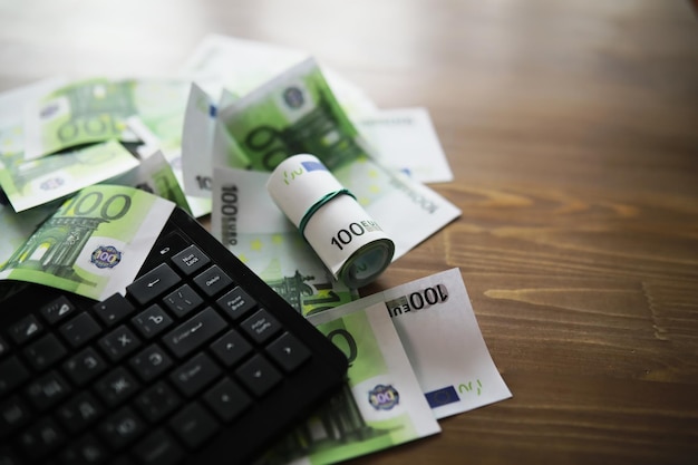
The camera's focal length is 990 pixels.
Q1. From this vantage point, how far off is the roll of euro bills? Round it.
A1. 52 centimeters

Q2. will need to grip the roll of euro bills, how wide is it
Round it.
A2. 3 centimeters

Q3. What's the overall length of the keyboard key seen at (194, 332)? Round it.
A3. 3 centimeters

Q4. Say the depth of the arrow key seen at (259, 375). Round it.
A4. 45 centimeters

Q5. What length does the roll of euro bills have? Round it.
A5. 8 centimeters

